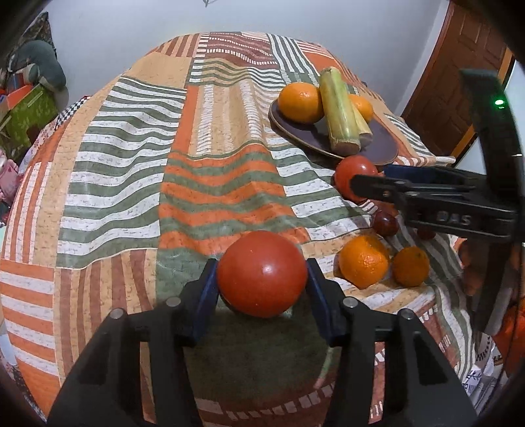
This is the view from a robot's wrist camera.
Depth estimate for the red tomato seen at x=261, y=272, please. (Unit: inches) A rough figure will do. Maybe 4 inches.
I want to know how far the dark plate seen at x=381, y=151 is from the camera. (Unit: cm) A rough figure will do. Approximately 23 centimetres.
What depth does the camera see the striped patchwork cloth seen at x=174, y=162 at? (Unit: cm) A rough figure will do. Approximately 17 centimetres.
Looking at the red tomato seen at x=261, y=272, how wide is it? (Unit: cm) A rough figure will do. Around 4 centimetres across.
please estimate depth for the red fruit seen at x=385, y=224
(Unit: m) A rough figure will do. Its depth is about 0.16 metres.
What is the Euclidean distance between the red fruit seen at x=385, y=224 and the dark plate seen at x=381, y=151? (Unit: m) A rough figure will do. My estimate is 0.13 metres.
